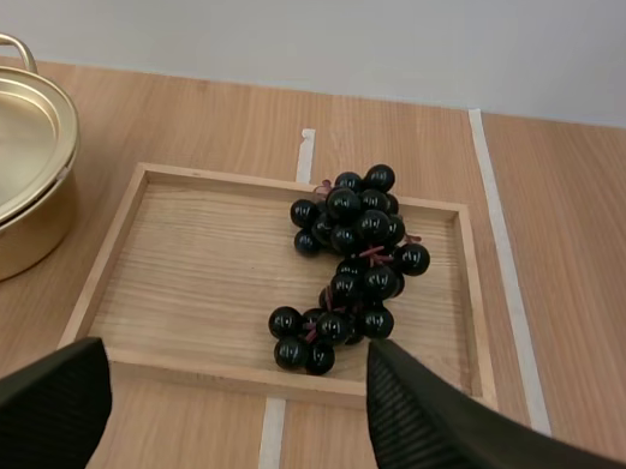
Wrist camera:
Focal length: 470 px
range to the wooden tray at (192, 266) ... 32.6 cm.
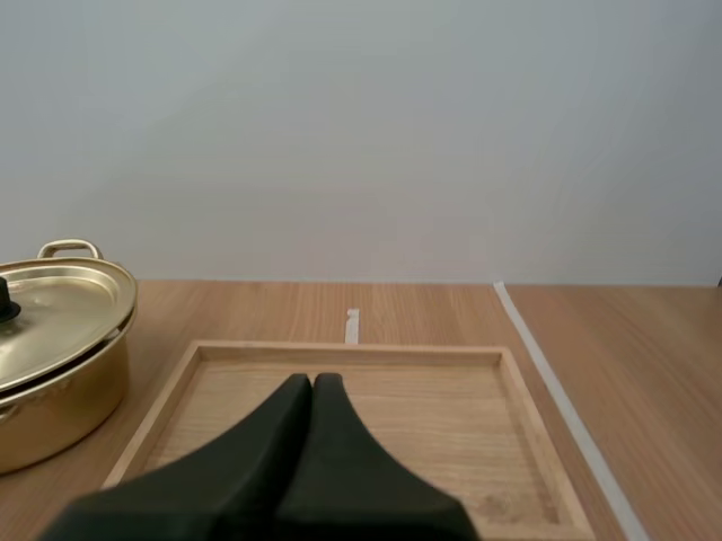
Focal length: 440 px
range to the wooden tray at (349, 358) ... 35.4 cm.
